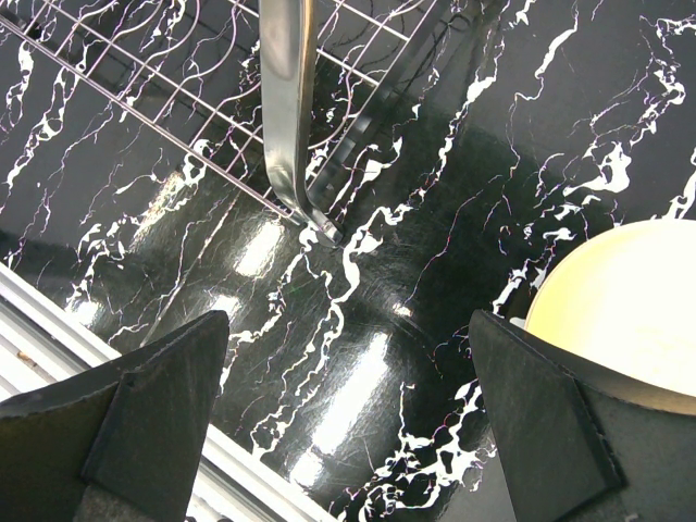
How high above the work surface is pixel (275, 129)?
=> roughly 7.1 inches
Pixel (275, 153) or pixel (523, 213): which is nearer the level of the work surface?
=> pixel (523, 213)
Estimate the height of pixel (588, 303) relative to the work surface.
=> roughly 0.6 inches
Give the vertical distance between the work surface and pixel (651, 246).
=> roughly 0.8 inches
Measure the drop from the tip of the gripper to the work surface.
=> roughly 7.9 inches
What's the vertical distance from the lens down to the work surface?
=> roughly 13.7 inches
